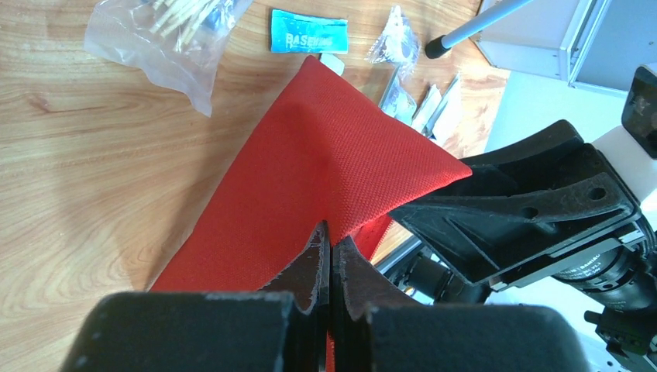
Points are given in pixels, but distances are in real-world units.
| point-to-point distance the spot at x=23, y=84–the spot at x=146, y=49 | 4.6 cm |
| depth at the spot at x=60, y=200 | 15.2 cm |
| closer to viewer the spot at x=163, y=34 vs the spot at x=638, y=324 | the spot at x=163, y=34 |
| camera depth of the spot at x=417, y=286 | 59.2 cm |
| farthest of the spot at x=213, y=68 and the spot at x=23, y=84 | the spot at x=213, y=68 |
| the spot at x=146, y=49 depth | 14.2 cm |
